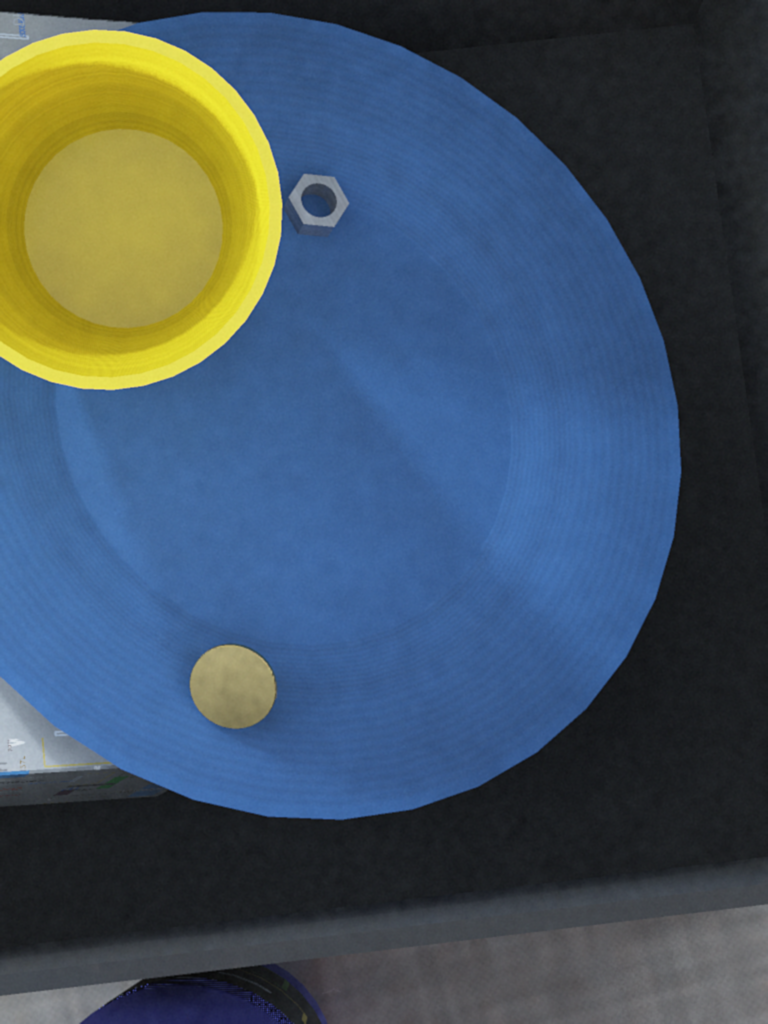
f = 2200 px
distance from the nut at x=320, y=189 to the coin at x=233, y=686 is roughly 159 mm
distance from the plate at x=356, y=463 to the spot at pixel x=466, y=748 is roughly 90 mm
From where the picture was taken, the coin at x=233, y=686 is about 596 mm away.
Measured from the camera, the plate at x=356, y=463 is 646 mm away.
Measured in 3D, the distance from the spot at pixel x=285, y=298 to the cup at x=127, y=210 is 60 mm.
